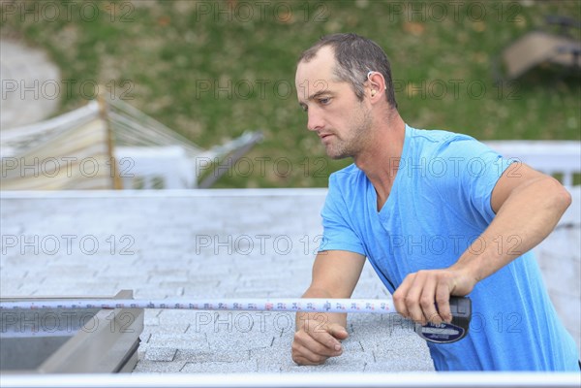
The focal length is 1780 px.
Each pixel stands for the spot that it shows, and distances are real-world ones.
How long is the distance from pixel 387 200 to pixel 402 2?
76.4 feet

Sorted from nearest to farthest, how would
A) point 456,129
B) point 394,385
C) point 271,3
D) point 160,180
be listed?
point 394,385, point 160,180, point 456,129, point 271,3

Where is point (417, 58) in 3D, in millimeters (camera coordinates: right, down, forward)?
(1947, -2065, 27219)

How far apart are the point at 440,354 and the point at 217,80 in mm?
19992

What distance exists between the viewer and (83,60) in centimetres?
2694

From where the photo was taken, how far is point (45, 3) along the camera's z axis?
28734 mm

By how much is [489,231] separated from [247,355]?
1840mm

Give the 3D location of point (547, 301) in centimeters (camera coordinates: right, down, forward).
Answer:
(92, 38, 639)

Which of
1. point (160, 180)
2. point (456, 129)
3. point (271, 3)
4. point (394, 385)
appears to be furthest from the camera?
point (271, 3)

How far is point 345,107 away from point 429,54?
21130 millimetres

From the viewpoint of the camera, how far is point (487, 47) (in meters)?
28.2

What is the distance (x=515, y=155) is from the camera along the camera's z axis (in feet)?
45.2

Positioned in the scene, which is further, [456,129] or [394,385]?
[456,129]

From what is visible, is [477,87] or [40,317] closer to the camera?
[40,317]

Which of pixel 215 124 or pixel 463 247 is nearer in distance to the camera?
pixel 463 247

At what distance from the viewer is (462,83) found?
1044 inches

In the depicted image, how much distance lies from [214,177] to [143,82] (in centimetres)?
891

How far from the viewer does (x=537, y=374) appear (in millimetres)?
3836

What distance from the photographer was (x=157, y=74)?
26.5 m

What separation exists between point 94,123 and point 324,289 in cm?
835

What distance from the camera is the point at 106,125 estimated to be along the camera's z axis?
1487 centimetres

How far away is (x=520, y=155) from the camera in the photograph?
549 inches

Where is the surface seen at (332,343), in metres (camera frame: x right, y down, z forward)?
(0.15, 0.55, 6.49)
